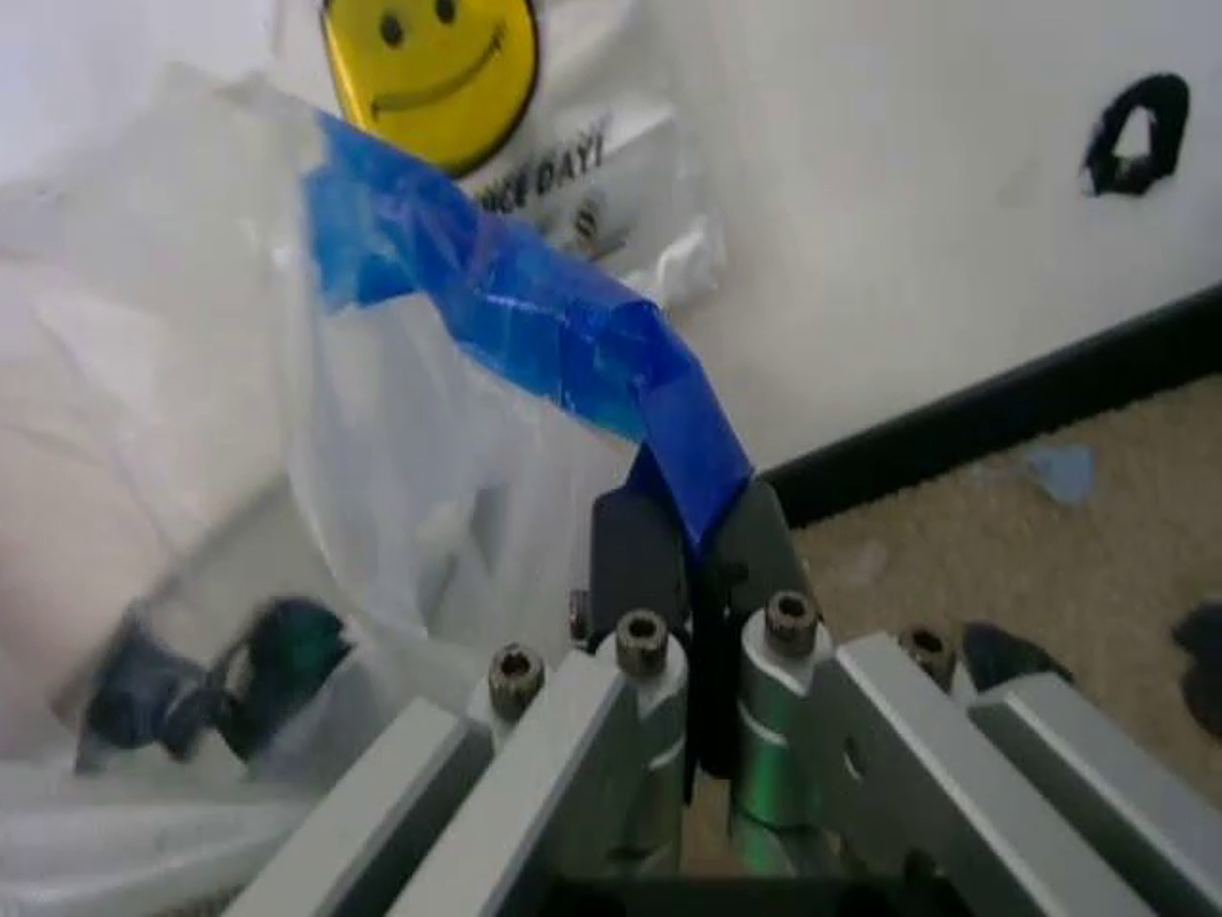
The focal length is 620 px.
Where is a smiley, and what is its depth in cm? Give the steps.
Position in the image: (434, 75)
Endpoints: (337, 88), (533, 88)
Size in pixels = 533 − 337 = 196 px
Actual size ≈ 12.8 cm
Depth = focal length × actual size ÷ size in pixels = 620 × 12.8 ÷ 196 = 40.5 cm
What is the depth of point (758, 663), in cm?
8.9
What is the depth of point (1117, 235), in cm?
41.7
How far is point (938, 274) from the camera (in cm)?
44.6
